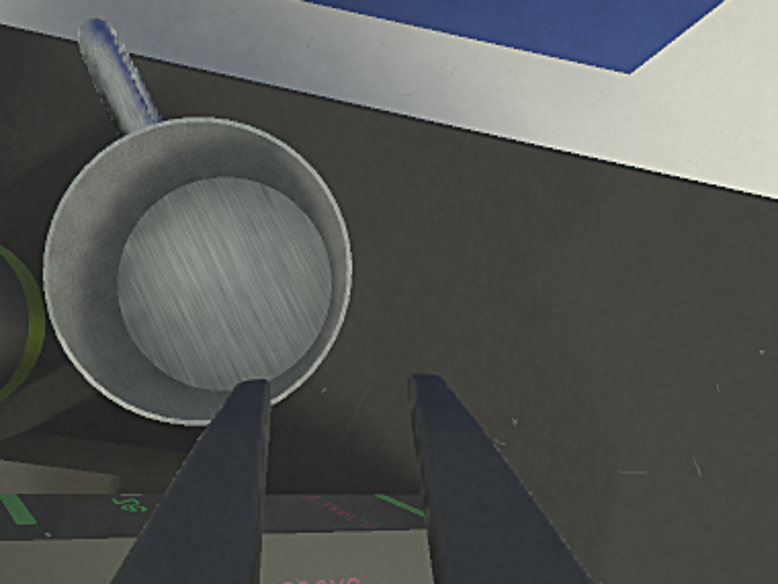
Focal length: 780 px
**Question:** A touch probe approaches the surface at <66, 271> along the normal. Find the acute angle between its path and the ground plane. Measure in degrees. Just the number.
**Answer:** 1

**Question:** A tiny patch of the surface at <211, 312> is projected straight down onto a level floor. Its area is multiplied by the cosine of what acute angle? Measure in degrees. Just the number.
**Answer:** 0

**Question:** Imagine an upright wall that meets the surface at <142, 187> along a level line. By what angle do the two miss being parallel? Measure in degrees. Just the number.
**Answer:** 3

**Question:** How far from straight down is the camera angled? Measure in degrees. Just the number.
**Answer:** 7

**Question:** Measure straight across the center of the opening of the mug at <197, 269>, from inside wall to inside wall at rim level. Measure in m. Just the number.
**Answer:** 0.072

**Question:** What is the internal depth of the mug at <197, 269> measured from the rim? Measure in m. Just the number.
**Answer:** 0.061

